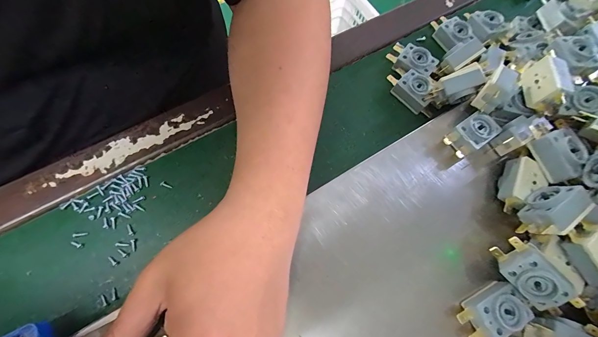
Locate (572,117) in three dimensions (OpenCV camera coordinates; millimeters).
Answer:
(229, -43, 240)

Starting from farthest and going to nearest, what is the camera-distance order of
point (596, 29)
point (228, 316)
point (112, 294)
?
point (596, 29), point (112, 294), point (228, 316)

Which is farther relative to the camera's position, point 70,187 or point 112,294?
point 70,187

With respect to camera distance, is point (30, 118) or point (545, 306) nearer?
point (545, 306)

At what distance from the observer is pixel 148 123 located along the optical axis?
26.4 centimetres

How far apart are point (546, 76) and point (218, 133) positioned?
284 millimetres

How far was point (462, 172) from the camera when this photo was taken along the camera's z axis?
0.250 meters

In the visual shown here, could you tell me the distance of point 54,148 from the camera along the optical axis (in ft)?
0.807

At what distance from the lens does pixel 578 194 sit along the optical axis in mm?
201

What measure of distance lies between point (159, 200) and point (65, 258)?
80mm

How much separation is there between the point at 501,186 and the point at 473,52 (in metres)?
0.157

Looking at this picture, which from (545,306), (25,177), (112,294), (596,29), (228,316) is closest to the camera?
(228,316)

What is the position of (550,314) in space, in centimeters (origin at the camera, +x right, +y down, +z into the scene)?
(17.9, 10.3, 20.3)

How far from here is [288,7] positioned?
0.751ft

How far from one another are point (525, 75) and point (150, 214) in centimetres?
35.1

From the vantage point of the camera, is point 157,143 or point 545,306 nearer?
point 545,306

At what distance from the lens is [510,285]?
8.10 inches

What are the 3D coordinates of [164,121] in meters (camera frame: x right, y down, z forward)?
(-0.125, -0.044, 0.266)

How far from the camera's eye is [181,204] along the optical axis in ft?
0.806

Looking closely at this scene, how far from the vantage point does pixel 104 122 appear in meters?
0.252

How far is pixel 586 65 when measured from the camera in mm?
250

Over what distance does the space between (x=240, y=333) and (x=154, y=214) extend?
0.145 metres

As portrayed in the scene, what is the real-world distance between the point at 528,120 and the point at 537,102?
0.59 inches
